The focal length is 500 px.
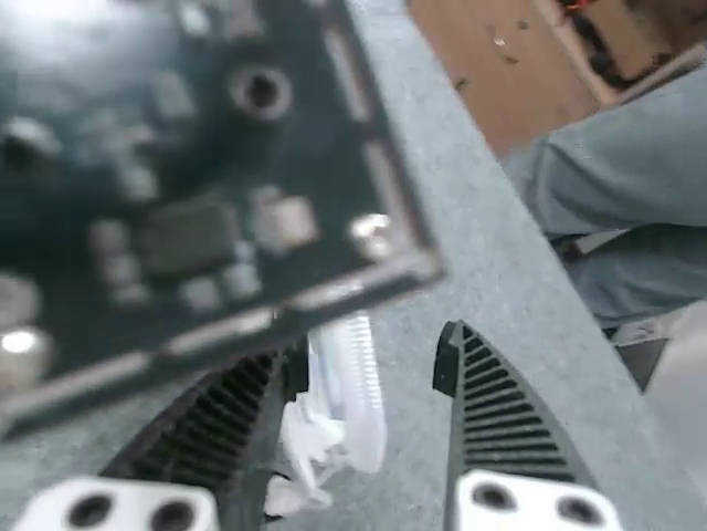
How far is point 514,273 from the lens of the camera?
49.5cm

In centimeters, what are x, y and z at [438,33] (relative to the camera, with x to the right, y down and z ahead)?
(27.6, -67.8, 152.5)

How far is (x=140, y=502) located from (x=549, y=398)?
0.449 meters

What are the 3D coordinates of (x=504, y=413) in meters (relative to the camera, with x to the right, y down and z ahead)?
(0.030, 0.029, 0.096)

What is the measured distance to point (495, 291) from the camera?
47.1 cm

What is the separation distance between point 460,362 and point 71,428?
0.232 meters

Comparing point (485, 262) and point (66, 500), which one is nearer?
point (66, 500)

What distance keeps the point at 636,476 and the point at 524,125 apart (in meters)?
1.163

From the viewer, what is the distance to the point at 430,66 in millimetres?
546

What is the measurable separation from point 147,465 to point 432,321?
35.1 cm

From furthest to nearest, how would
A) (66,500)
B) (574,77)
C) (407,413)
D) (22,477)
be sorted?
(574,77)
(407,413)
(22,477)
(66,500)

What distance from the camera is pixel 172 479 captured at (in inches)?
3.21

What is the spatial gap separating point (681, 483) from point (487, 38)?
1.260m

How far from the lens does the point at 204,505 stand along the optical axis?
7.3 centimetres

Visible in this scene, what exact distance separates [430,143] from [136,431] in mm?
366

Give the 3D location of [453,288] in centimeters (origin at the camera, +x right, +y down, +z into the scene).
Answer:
(9.4, 2.7, 44.5)

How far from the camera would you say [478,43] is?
1.456 meters

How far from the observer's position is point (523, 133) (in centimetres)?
146.4

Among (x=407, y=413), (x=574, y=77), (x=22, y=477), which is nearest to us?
(x=22, y=477)

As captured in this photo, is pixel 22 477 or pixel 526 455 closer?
pixel 526 455

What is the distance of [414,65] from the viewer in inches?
20.96

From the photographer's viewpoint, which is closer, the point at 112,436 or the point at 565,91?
the point at 112,436

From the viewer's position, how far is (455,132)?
528 mm
